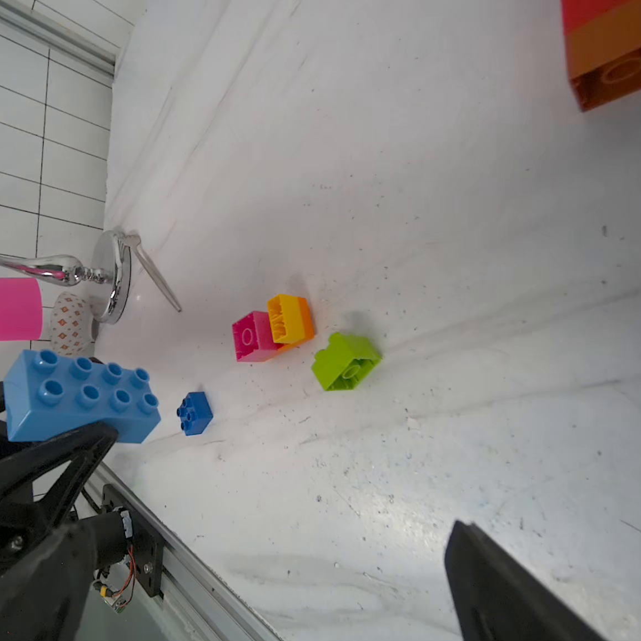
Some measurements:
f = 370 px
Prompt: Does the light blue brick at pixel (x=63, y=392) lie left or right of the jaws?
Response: Hmm, left.

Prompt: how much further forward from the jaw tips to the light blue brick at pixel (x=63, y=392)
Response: Roughly 6.9 centimetres ahead of the tips.

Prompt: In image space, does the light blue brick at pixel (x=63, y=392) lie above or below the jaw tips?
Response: In the shot, the light blue brick at pixel (x=63, y=392) is above the jaw tips.

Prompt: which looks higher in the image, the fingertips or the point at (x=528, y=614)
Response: In the image, the fingertips appear higher than the point at (x=528, y=614).

